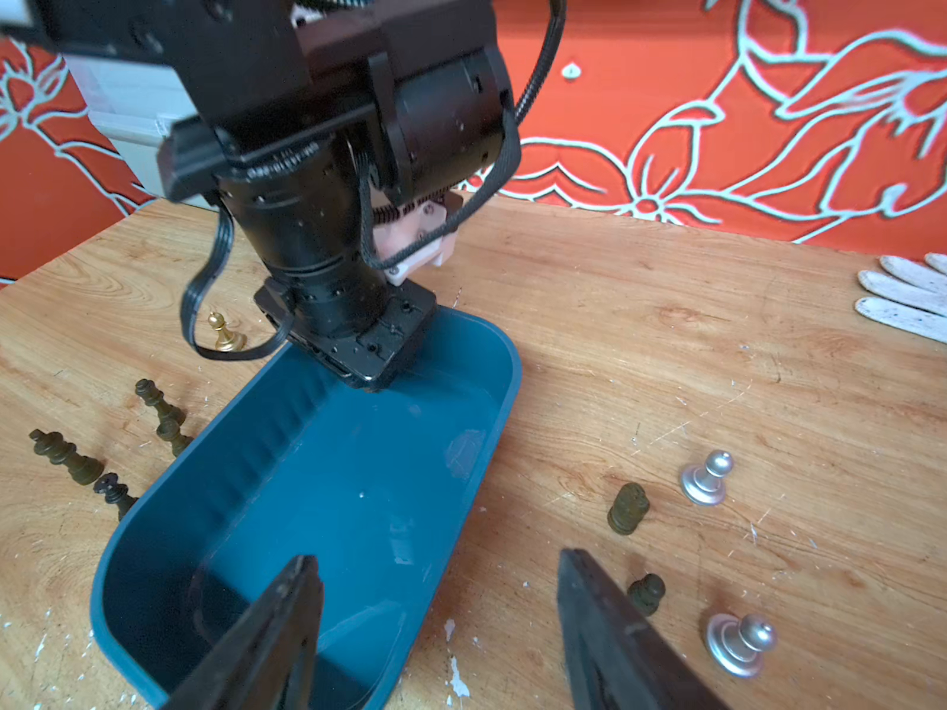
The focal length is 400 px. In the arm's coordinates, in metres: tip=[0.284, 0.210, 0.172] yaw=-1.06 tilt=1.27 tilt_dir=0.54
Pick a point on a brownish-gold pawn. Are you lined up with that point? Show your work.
Brownish-gold pawn: at (227, 336)
Spot straight below the gripper: (464, 691)
Offset right in the image ≈ -0.227 m
Offset up in the image ≈ 0.259 m
Image right, in the arm's axes = (cos(yaw), sin(yaw)) = (cos(-1.06), sin(-1.06)) = (0.489, -0.872)
Image up, in the arm's axes = (-sin(yaw), cos(yaw)) = (0.872, 0.489)
Move = offset right × image right + offset up × image up = -0.227 × (0.489, -0.872) + 0.259 × (0.872, 0.489) = (0.115, 0.325) m
Goal = tip + move = (0.284, 0.210) + (0.115, 0.325) = (0.399, 0.535) m
Distance to move = √(0.115² + 0.325²) = 0.345 m
Lined up (within 0.02 m)? 0.345 ≥ 0.02, so no
